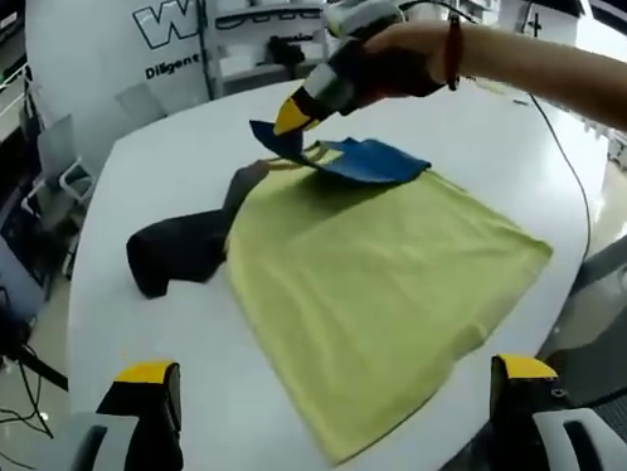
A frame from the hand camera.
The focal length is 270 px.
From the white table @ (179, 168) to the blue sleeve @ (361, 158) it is 15 in.
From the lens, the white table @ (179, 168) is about 20 in away.
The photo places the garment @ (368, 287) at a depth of 10 in.
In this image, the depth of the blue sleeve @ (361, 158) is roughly 18 in.
